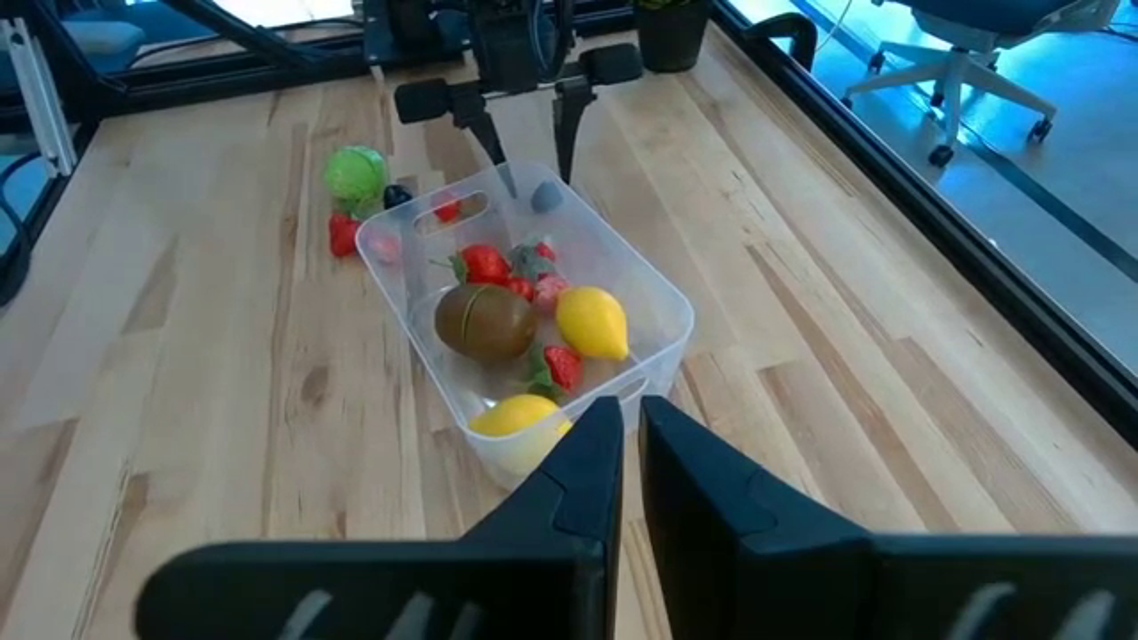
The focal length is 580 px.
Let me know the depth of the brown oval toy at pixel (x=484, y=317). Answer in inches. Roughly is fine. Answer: 14 inches
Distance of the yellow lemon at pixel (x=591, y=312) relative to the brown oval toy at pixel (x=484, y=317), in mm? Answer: 70 millimetres
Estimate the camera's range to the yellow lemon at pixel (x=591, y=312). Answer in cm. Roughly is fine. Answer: 33 centimetres
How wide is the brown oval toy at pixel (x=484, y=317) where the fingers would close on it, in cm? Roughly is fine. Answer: 6 centimetres
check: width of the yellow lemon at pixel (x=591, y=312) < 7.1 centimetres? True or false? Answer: true
